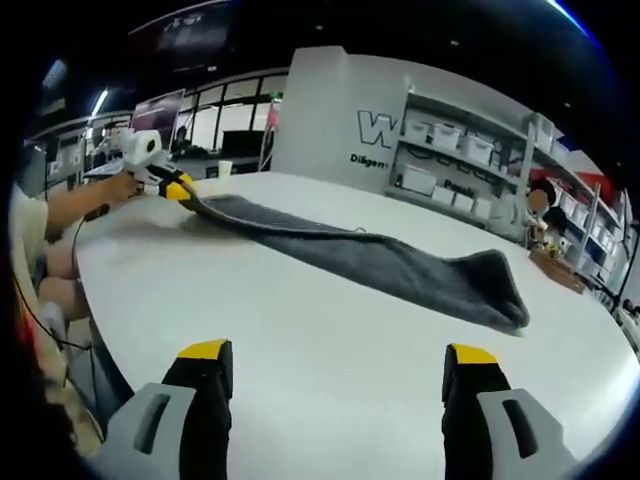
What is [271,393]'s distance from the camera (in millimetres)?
133

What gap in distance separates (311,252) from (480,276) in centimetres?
30.3

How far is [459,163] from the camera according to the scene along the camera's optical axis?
86.45 inches

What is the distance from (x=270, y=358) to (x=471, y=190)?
295.1cm

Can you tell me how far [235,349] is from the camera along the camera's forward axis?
163mm

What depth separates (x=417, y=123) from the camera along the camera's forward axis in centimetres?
185.1

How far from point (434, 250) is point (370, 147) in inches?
96.35

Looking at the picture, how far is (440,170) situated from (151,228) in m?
2.844

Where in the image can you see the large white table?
(330, 370)

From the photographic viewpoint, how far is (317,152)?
272.7cm

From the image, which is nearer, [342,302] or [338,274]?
[342,302]

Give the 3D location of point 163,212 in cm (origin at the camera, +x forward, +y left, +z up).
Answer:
(40.4, 42.4, 9.3)

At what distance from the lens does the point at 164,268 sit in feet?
0.763

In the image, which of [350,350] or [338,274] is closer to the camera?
[350,350]

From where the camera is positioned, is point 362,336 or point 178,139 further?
point 178,139

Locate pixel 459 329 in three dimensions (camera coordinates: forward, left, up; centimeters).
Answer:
(23.5, -17.4, -10.9)

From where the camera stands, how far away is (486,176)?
82.92 inches

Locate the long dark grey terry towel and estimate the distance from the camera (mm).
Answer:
[370,262], 345 mm

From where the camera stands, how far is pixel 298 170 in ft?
9.485
